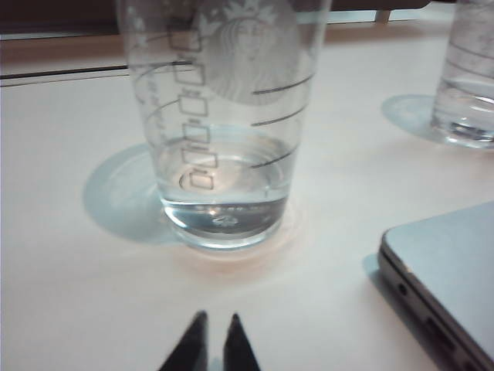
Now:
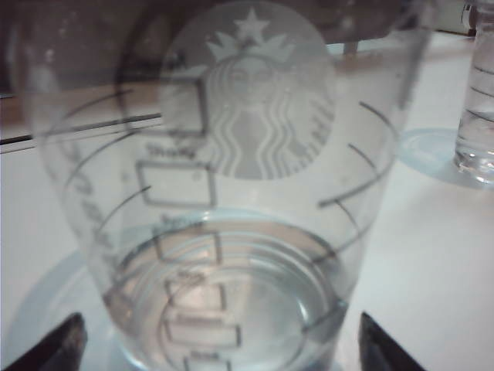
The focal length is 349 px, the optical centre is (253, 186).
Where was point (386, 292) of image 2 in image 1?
[335, 196]
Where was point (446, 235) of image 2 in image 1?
[397, 170]
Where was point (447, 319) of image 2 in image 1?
[371, 215]
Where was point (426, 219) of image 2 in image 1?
[386, 159]
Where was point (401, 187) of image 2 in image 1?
[377, 136]
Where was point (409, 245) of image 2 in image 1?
[365, 173]
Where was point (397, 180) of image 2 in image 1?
[376, 131]
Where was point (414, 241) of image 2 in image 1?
[370, 171]
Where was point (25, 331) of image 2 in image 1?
[95, 186]
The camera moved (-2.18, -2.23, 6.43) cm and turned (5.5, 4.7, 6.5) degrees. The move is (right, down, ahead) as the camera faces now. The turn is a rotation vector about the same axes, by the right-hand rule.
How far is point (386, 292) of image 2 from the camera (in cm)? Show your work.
Match in image 1: (335, 196)
Lens distortion: small
Corrected for the turn = (335, 196) rotated by (-5.5, -4.7, -6.5) degrees = (308, 222)
Disparity in x = 308 - 386 = -78 px
Pixels from centre = 308 - 253 = 55 px
Depth = (focal length × move right - pixels from centre × move ahead) / disparity = (349 × (-2.18) - 55 × 6.43) / (-78) = (-760.82 - 353.65) / (-78) = -1114.47 / (-78) = 14.3 cm
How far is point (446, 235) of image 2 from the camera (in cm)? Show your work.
Match in image 1: (397, 170)
Lens distortion: small
Corrected for the turn = (397, 170) rotated by (-5.5, -4.7, -6.5) degrees = (364, 189)
Disparity in x = 364 - 446 = -82 px
Pixels from centre = 364 - 253 = 111 px
Depth = (focal length × move right - pixels from centre × move ahead) / disparity = (349 × (-2.18) - 111 × 6.43) / (-82) = (-760.82 - 713.73) / (-82) = -1474.55 / (-82) = 18.0 cm
